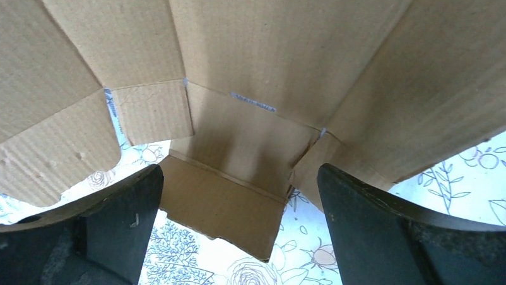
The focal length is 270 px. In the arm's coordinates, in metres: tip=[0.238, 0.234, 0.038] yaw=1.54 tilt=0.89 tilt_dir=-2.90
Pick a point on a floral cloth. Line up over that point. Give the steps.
Floral cloth: pixel (458, 187)
Spot straight below the gripper: (253, 164)
Gap right in the image ≈ 0.113 m
Gap up in the image ≈ -0.011 m
Image right, in the arm's axes = (cos(yaw), sin(yaw)) = (cos(1.54), sin(1.54)) = (0.031, 1.000)
Image up, in the arm's axes = (-sin(yaw), cos(yaw)) = (-1.000, 0.031)
Move = gap right · image right + gap up · image up = 0.113 · (0.031, 1.000) + (-0.011) · (-1.000, 0.031) = (0.015, 0.113) m
Target = tip + move = (0.238, 0.234) + (0.015, 0.113) = (0.253, 0.347) m
Distance to move = √(0.015² + 0.113²) = 0.114 m
Lined up before the move (within 0.02 m)? 0.114 ≥ 0.02, so no
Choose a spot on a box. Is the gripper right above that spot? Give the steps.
Box: pixel (339, 71)
Spot straight below the gripper: (253, 164)
Gap right in the image ≈ 0.051 m
Gap up in the image ≈ 0.047 m
Image right, in the arm's axes = (cos(yaw), sin(yaw)) = (cos(1.54), sin(1.54)) = (0.031, 1.000)
Image up, in the arm's axes = (-sin(yaw), cos(yaw)) = (-1.000, 0.031)
Move = gap right · image right + gap up · image up = 0.051 · (0.031, 1.000) + 0.047 · (-1.000, 0.031) = (-0.045, 0.052) m
Target = tip + move = (0.238, 0.234) + (-0.045, 0.052) = (0.193, 0.286) m
Distance to move = √((-0.045)² + 0.052²) = 0.069 m
Lined up (within 0.02 m)? 0.069 ≥ 0.02, so no
